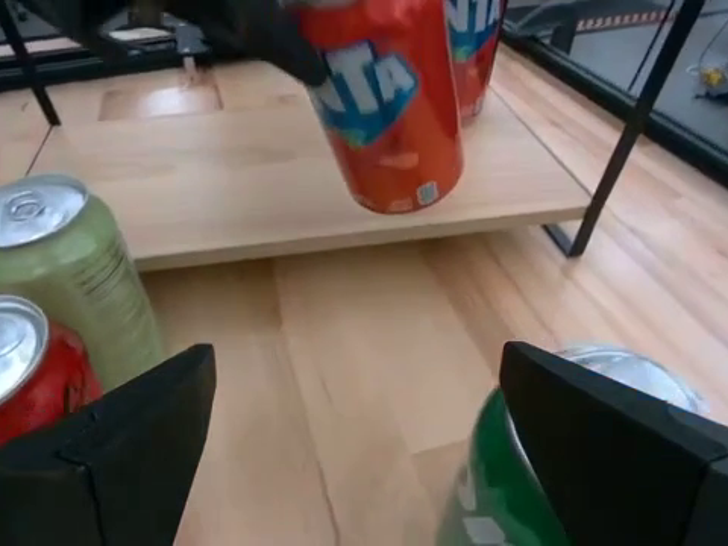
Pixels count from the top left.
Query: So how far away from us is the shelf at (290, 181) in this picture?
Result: 35.6 cm
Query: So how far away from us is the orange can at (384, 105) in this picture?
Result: 20.8 cm
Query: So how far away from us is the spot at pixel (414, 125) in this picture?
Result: 21.9 cm
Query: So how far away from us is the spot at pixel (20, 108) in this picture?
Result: 53.5 cm
